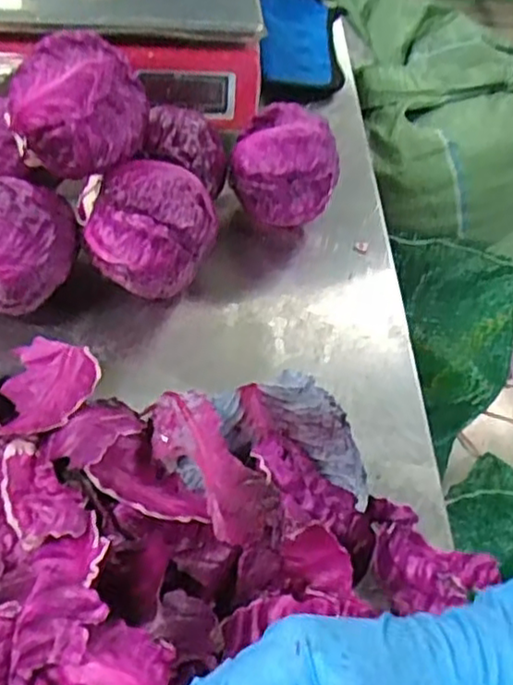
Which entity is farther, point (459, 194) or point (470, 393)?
point (470, 393)

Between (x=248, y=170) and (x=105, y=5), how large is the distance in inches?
8.63

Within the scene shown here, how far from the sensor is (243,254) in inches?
24.54

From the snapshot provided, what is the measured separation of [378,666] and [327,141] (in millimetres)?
428

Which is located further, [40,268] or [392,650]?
[40,268]

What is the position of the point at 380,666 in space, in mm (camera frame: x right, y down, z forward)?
(41, 107, 234)

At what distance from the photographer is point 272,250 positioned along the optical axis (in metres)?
0.619

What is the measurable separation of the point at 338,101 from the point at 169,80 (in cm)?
20.1

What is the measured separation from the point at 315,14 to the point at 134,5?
272 mm

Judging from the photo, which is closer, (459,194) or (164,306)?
(164,306)

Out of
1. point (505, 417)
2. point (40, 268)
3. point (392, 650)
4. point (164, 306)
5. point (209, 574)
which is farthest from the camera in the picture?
point (505, 417)

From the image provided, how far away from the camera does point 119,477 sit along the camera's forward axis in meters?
0.413

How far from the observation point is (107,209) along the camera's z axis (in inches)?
19.20

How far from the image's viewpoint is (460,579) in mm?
433

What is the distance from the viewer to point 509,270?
1.096 meters

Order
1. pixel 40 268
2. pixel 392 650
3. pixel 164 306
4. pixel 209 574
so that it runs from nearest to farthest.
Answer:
pixel 392 650, pixel 209 574, pixel 40 268, pixel 164 306

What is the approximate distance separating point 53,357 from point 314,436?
0.180 m

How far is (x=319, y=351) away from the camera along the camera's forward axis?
21.09 inches

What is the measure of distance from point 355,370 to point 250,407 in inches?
4.19

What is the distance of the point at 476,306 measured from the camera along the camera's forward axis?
3.492 feet

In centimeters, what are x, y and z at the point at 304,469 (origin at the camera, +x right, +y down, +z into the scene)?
(3.0, 7.9, 43.6)

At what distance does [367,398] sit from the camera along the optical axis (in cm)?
51.8

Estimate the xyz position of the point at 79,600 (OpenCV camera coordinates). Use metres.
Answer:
(-0.083, 0.121, 0.329)
